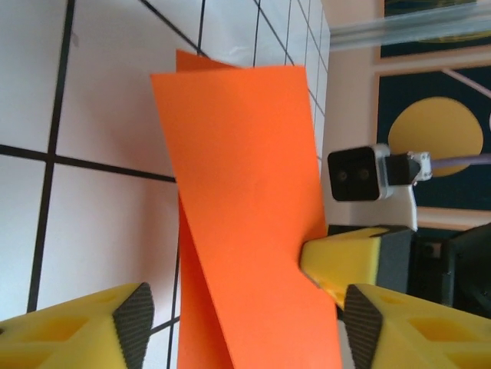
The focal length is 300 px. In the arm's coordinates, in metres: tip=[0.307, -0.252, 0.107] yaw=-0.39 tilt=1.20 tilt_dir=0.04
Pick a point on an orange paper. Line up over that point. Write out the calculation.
Orange paper: pixel (238, 127)
Where the gripper would land: (47, 258)
Offset right in the picture ≈ 0.036 m
Offset up in the picture ≈ 0.057 m
Picture right, in the arm's axes = (cos(yaw), sin(yaw)) = (cos(-0.39), sin(-0.39)) = (0.925, -0.380)
Picture up, in the arm's axes = (-sin(yaw), cos(yaw)) = (0.380, 0.925)
Move = offset right * picture right + offset up * picture up = 0.036 * (0.925, -0.380) + 0.057 * (0.380, 0.925) = (0.055, 0.039) m
New position = tip + move = (0.307, -0.252) + (0.055, 0.039) = (0.362, -0.213) m
Distance to move = sqrt(0.055^2 + 0.039^2) = 0.067 m
Lined up to begin with (within 0.02 m)? 0.067 >= 0.02, so no
